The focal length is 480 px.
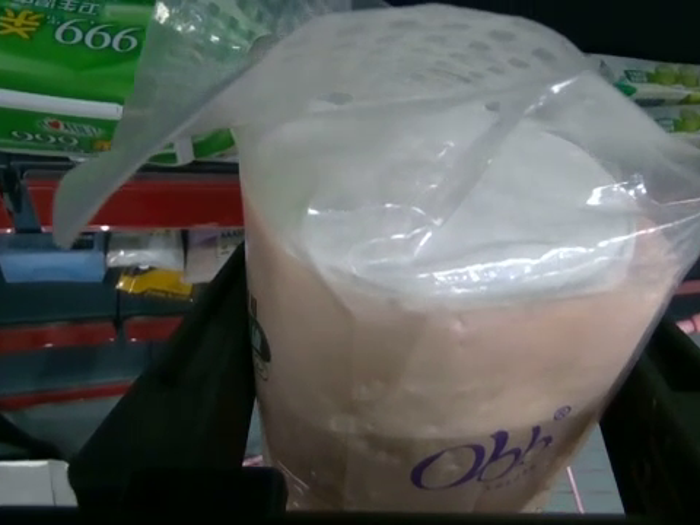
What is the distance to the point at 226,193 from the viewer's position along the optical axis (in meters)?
0.347

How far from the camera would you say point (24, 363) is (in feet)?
3.171

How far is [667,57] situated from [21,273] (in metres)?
0.805

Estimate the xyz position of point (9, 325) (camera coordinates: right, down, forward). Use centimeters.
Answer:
(-44.4, 8.3, 65.5)

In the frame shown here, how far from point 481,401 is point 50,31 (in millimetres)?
269

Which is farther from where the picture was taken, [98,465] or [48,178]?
[48,178]

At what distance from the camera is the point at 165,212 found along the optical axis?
347 millimetres

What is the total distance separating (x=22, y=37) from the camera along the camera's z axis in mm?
237

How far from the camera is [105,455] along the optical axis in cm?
7.2

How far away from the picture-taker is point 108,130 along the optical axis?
27.3 centimetres

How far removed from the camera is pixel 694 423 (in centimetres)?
7.3

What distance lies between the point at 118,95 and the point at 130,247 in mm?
477

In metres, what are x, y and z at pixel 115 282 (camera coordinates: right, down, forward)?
(-0.331, 0.028, 0.702)

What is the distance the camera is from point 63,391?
0.973m

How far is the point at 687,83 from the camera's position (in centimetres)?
45.2

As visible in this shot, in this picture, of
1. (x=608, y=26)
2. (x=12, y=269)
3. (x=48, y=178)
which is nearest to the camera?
(x=48, y=178)

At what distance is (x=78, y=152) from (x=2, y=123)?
0.043 metres

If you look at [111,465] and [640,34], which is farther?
[640,34]

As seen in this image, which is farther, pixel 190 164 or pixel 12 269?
pixel 12 269

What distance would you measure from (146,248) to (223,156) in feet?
1.343

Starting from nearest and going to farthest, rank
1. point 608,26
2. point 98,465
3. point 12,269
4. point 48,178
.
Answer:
point 98,465 < point 48,178 < point 608,26 < point 12,269

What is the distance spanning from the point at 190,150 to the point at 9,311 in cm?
51.4

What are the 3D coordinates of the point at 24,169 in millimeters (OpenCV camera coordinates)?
(-205, -59, 316)
